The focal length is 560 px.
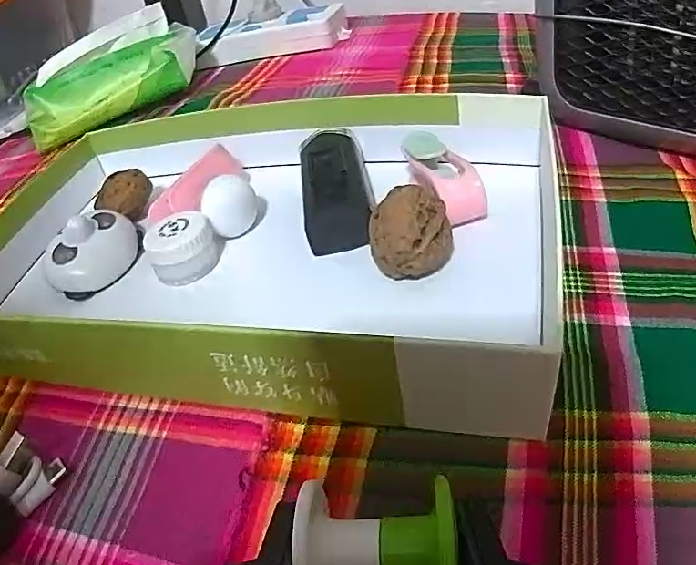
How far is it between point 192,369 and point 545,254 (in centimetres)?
11.4

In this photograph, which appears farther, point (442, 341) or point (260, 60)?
point (260, 60)

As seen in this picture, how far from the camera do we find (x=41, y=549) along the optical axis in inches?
5.30

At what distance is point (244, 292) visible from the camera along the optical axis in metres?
0.204

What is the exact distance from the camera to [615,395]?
0.144 m

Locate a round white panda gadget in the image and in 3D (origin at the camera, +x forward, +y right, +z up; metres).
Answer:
(93,255), at (0.218, -0.106, 0.014)

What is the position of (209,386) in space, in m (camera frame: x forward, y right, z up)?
(0.155, -0.040, -0.029)

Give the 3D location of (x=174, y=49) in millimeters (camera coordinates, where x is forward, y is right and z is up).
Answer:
(384, -130, 179)

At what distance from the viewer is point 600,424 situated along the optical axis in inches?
5.43

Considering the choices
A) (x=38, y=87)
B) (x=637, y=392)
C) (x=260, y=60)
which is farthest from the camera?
(x=260, y=60)

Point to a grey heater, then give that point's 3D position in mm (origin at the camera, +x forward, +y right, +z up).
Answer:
(653, 23), at (206, 132, 123)

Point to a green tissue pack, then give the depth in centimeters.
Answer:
(111, 82), 39.3 centimeters

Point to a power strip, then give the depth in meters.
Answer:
(280, 23), 0.448 meters

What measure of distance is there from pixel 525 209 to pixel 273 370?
0.127 meters

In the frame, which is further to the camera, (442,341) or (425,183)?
(425,183)

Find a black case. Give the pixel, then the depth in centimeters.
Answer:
[332, 196], 20.8 centimeters

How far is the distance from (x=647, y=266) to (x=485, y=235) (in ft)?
0.202

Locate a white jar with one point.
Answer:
(181, 246)

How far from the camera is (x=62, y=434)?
168 millimetres

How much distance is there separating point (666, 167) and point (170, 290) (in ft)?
0.742

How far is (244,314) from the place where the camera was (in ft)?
0.638

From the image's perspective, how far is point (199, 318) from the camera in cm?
19.7

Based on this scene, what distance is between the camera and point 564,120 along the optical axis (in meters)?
0.267
